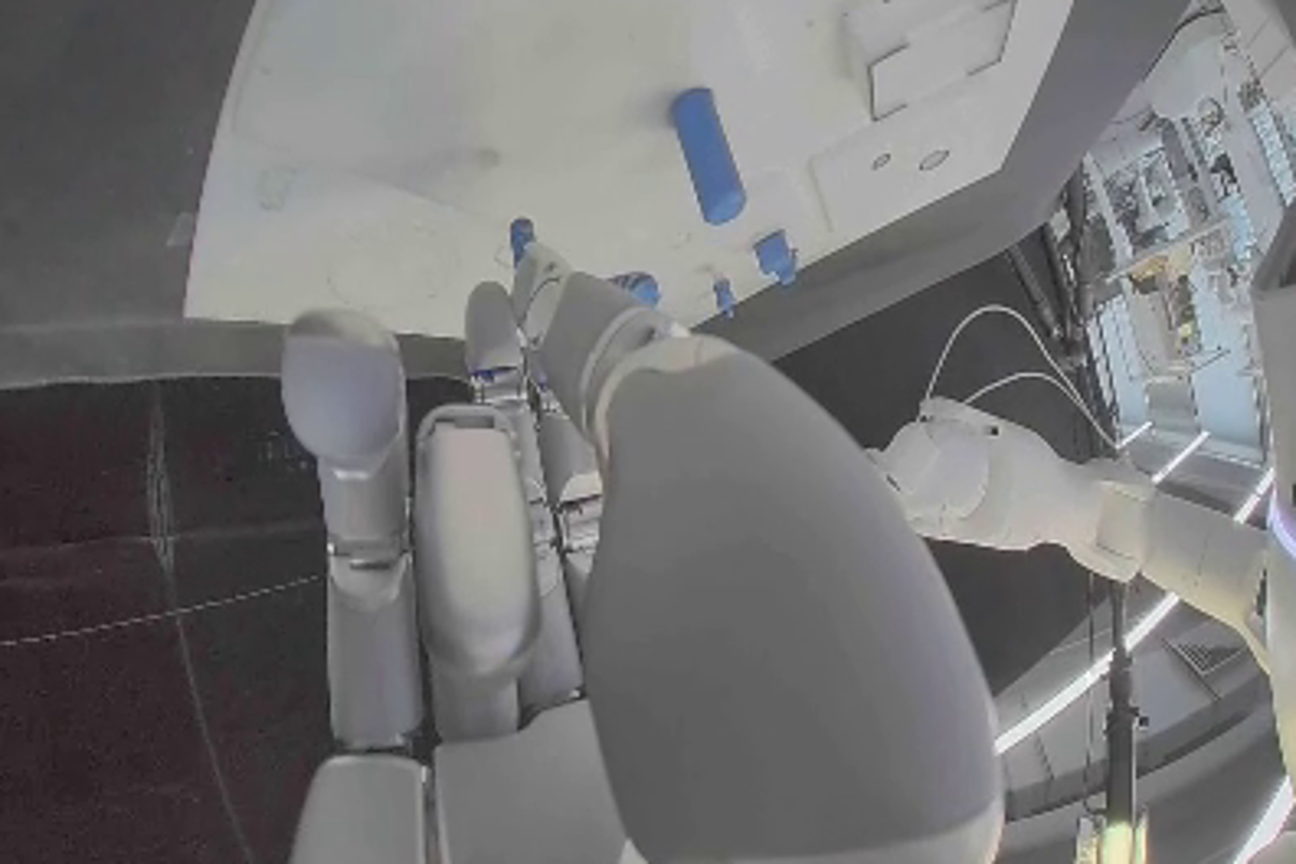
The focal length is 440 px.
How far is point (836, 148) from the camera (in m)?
0.215
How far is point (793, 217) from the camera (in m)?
0.278
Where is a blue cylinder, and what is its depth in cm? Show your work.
Pixel: (695, 119)
Opposite edges: (688, 94), (729, 222)
Apparent size = √((729 − 688)² + (222 − 94)²) = 134 px
Physical size ≈ 4.3 cm
Depth = focal length × physical size ÷ apparent size = 440 × 4.3 ÷ 134 = 14.1 cm
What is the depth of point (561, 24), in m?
0.111
